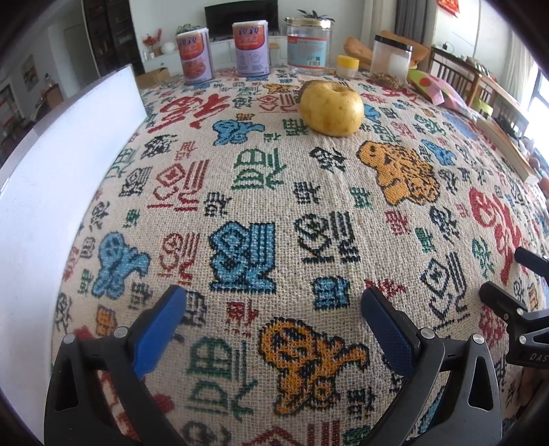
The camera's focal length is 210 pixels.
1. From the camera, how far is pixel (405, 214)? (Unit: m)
0.144 m
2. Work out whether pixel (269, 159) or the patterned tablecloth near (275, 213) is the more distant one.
Pixel (269, 159)
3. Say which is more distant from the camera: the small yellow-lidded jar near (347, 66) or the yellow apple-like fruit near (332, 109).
The small yellow-lidded jar
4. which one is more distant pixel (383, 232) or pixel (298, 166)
Pixel (298, 166)
